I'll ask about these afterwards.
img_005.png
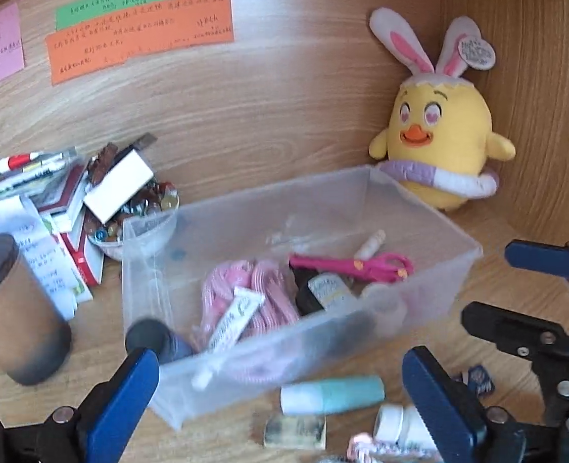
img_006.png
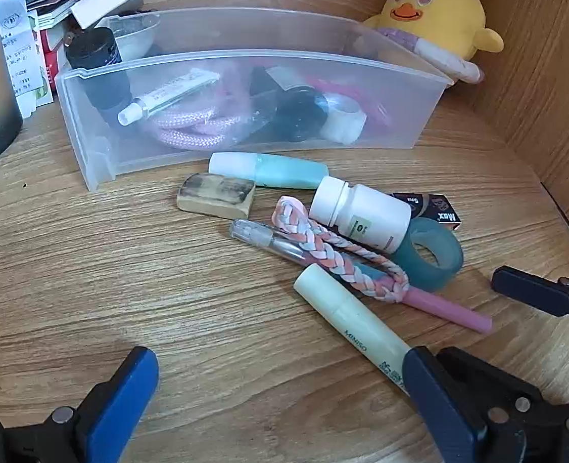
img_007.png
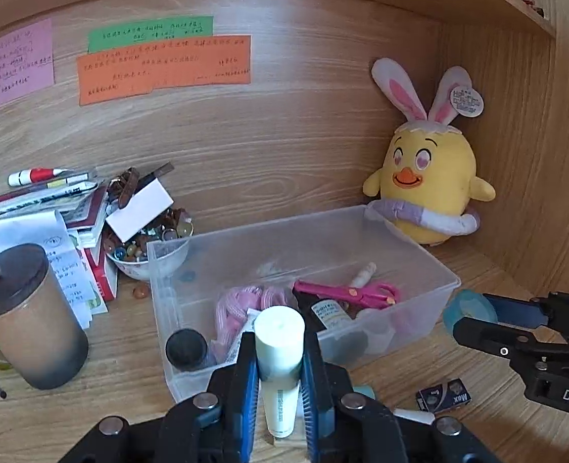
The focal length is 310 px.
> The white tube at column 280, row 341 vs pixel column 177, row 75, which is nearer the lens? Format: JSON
{"estimate": "white tube at column 280, row 341"}
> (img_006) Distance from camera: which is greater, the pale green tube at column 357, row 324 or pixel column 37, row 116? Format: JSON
{"estimate": "pixel column 37, row 116"}
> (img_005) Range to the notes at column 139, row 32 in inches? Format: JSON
{"estimate_in": 10}
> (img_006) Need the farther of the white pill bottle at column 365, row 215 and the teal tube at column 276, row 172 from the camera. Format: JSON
{"estimate": "teal tube"}
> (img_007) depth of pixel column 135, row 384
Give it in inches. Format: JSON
{"estimate_in": 9}
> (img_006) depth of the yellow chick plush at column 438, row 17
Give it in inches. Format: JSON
{"estimate_in": 10}
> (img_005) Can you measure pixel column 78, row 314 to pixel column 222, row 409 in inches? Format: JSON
{"estimate_in": 7}
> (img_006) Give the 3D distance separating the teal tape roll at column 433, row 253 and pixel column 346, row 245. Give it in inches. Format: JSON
{"estimate_in": 2}
